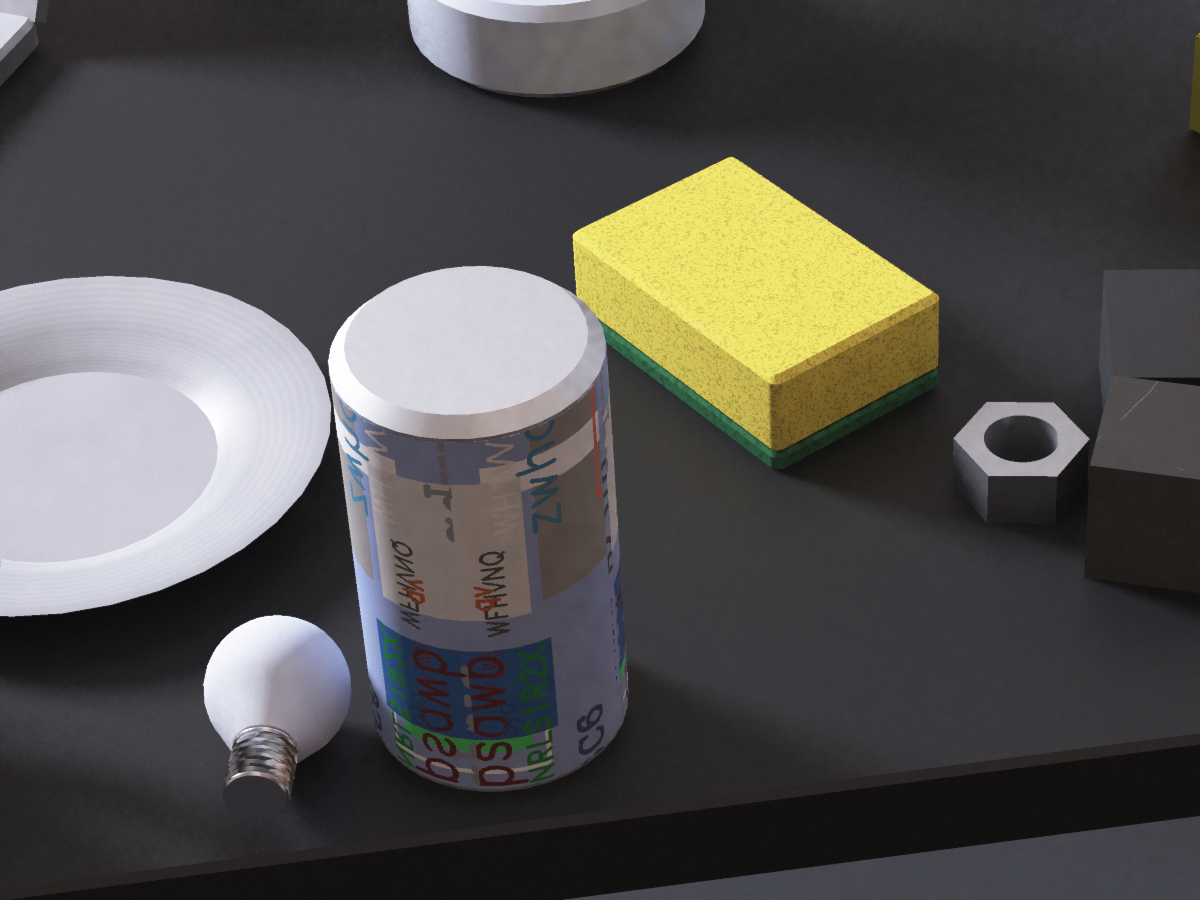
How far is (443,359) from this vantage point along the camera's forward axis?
79.4 centimetres

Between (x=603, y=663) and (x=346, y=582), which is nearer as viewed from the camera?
(x=603, y=663)

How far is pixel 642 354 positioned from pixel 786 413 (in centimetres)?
6.4

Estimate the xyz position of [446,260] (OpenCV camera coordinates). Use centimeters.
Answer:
(-4.7, -5.8, 103.3)

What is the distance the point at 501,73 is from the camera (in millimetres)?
1094

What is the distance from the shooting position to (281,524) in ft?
3.08

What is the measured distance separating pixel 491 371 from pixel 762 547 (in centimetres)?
15.6

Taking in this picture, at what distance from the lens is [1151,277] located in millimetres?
952

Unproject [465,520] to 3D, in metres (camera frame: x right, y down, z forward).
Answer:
(-0.032, 0.017, 0.793)

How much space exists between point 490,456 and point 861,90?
1.156ft

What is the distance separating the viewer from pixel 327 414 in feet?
3.13

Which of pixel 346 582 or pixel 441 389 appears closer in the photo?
pixel 441 389

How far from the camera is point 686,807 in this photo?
0.85m

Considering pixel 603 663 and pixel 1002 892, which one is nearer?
pixel 603 663

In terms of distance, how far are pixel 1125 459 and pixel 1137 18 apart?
0.28 meters

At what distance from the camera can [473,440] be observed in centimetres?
77.8

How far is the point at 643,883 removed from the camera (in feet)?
2.83
